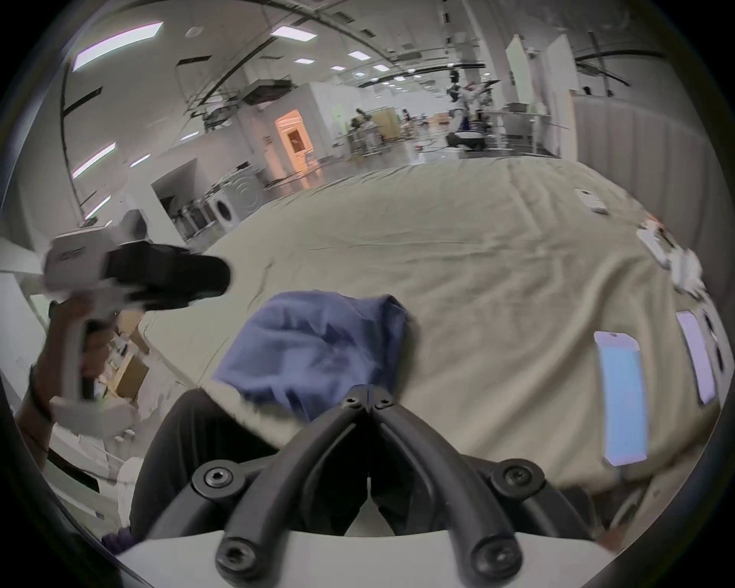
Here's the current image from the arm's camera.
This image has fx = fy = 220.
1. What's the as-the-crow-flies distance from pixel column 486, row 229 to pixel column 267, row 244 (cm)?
About 62.7 centimeters
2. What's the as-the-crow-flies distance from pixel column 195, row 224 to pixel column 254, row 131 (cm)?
About 378.5 centimeters
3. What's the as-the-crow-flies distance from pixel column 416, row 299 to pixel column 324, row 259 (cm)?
About 23.5 centimeters
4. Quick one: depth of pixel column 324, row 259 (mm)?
About 451 millimeters
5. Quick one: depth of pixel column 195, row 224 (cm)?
About 535.7 centimeters
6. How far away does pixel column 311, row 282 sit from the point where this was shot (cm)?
About 40.0 centimeters
